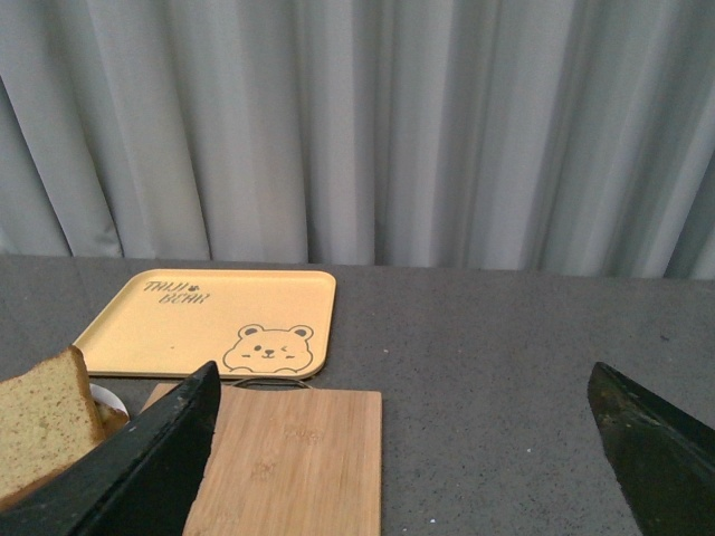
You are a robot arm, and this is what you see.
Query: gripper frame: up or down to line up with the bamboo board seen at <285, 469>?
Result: Down
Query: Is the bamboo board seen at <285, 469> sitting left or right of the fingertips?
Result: Left
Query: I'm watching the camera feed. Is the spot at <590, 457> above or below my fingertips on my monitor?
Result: Below
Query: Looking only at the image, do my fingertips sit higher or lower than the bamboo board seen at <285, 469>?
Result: Higher
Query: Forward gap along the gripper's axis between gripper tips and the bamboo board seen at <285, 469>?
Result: 6.6 inches
